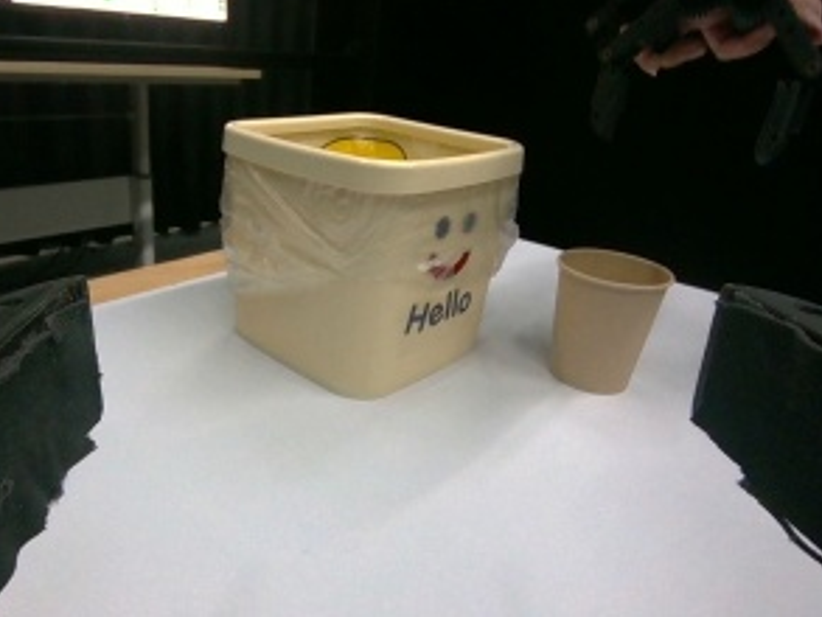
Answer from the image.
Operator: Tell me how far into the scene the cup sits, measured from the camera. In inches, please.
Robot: 14.8 inches.
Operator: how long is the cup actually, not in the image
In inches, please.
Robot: 3.8 inches.
